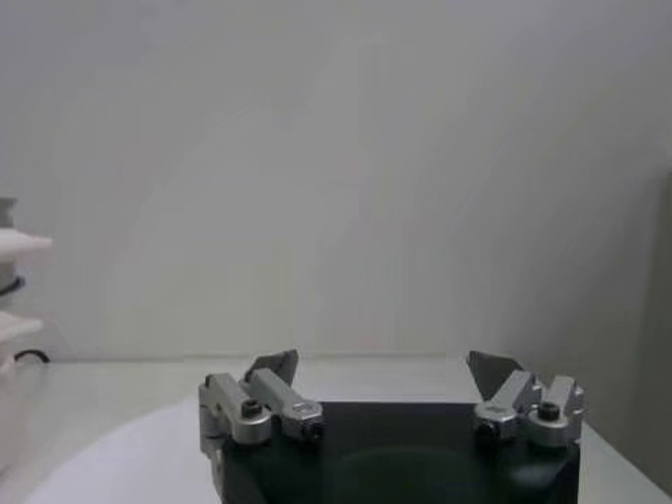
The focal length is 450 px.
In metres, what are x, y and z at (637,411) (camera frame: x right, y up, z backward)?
(0.448, -0.237, -0.634)

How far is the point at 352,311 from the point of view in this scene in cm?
60.8

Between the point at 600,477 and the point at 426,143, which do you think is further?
the point at 426,143

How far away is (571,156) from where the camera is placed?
58.2 cm

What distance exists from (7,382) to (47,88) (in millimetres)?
399

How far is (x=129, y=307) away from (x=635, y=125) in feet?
2.359

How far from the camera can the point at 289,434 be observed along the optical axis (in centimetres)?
14.4

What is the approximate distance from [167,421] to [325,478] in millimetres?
314

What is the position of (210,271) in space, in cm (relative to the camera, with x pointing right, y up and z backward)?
(-16.5, -2.6, -60.0)

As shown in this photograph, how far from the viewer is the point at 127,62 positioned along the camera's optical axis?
22.84 inches

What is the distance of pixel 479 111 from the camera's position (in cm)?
57.2

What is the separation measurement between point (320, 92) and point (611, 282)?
1.565 feet

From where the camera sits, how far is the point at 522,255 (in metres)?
0.600

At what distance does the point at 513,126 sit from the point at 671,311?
1.170 ft

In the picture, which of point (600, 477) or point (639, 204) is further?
point (639, 204)

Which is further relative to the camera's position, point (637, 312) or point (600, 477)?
point (637, 312)

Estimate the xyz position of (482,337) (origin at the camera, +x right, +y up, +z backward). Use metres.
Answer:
(0.206, -0.120, -0.616)

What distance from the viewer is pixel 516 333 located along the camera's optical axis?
616 millimetres

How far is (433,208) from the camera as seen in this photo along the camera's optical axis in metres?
0.590

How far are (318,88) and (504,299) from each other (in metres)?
0.376

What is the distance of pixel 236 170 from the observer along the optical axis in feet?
1.924
